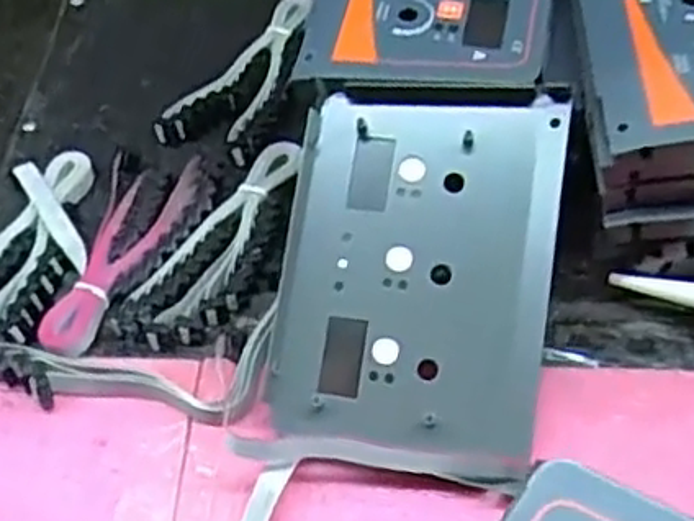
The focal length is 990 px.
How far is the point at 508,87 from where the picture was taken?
1.644 ft

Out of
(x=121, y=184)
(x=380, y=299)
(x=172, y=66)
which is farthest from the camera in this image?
(x=172, y=66)

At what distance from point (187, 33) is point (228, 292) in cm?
23.4

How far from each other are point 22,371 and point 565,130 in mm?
301

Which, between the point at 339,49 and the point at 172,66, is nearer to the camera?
the point at 339,49

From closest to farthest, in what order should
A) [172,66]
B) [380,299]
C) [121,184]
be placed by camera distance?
[380,299]
[121,184]
[172,66]

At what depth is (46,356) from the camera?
510 millimetres

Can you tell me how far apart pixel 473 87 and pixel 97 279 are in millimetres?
229

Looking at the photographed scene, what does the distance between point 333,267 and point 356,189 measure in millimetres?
42

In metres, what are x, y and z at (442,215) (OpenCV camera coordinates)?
(0.048, -0.023, 0.495)

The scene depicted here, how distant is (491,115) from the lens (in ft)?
1.643

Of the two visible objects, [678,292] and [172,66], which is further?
[172,66]

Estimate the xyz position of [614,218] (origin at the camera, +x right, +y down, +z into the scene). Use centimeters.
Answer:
(13.3, -2.1, 49.1)

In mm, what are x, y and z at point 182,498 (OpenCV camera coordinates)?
(-78, 113, 470)

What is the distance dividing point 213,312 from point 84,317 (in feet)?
0.229

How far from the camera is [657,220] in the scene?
49.0 centimetres

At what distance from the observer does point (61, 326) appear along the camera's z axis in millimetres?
528

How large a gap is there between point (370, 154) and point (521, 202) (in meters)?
0.080

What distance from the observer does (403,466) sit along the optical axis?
18.51 inches

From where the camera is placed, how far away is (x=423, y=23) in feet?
1.720

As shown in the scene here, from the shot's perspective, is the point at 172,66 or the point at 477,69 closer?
the point at 477,69

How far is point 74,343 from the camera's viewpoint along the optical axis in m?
0.526

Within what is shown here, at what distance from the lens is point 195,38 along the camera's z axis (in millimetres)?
682
